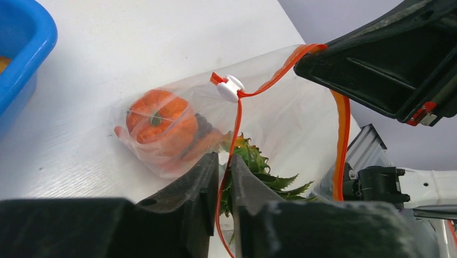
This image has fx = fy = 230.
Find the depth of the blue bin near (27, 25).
23.9 centimeters.
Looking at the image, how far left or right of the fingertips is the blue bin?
20.7 centimeters left.
